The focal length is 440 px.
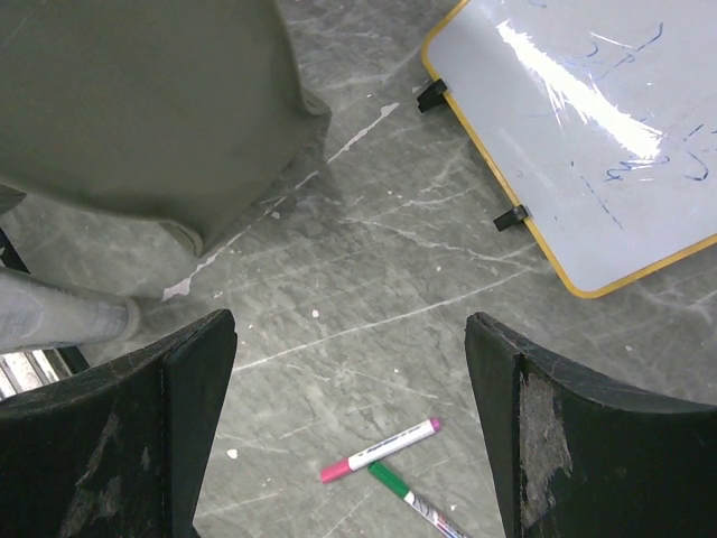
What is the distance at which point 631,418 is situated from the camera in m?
0.062

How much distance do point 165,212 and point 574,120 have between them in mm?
362

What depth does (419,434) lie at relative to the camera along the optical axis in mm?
409

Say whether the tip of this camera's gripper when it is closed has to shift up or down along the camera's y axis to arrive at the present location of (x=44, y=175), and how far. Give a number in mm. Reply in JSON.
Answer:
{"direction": "up", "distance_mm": 71}

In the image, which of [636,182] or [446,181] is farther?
[446,181]

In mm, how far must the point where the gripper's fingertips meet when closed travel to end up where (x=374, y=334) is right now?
291

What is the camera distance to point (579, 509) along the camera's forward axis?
7.7cm

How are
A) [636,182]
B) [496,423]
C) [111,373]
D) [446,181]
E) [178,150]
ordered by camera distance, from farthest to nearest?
[446,181]
[636,182]
[178,150]
[496,423]
[111,373]

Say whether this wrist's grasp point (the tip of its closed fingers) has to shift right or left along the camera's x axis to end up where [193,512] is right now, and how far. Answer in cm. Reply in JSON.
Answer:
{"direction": "left", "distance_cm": 4.1}

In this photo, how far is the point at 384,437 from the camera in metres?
0.420

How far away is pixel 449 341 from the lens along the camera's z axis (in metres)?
0.427

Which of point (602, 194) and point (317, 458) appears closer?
point (602, 194)

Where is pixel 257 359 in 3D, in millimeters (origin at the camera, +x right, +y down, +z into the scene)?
(-111, 94, 444)

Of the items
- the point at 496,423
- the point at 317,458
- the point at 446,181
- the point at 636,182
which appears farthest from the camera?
the point at 446,181

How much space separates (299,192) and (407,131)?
5.12 inches

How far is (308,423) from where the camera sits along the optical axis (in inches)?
16.91

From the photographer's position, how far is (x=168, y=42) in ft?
0.854

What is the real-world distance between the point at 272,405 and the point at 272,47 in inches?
12.65

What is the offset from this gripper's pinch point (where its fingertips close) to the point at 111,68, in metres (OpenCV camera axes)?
(-0.142, -0.128, 0.097)

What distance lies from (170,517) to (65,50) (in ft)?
0.784

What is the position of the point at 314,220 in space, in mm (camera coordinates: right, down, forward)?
(-55, -47, 460)

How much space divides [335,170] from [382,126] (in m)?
0.069

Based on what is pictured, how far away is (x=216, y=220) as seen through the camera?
44.8 cm

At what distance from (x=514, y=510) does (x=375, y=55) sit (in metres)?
0.475

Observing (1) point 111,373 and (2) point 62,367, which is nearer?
(1) point 111,373

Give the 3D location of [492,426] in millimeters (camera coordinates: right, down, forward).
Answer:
(34, 44, 120)

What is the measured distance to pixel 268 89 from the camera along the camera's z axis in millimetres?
363
